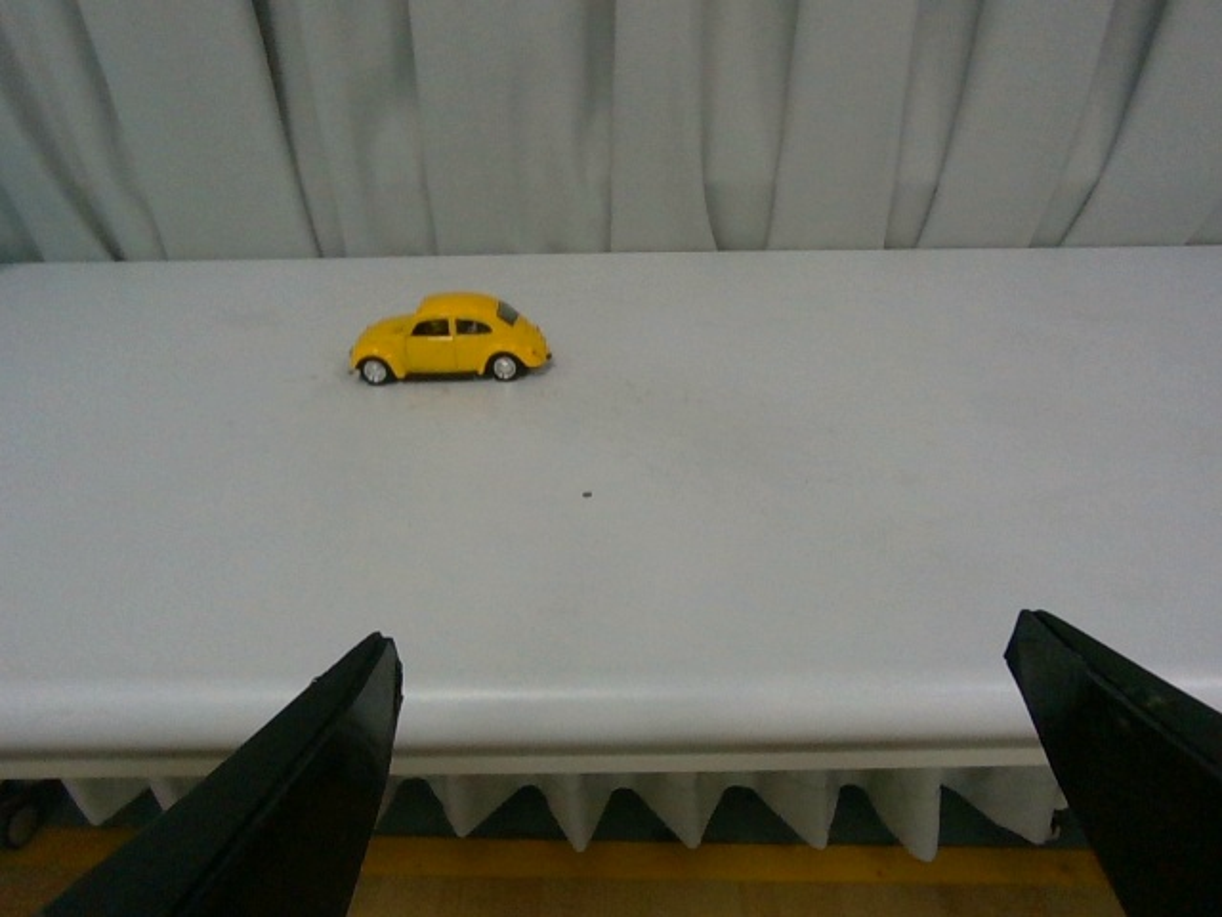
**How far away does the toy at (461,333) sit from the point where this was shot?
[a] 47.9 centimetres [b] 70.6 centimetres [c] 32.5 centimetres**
a

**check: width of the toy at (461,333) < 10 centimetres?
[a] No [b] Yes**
b

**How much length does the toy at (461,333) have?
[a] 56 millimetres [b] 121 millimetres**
b

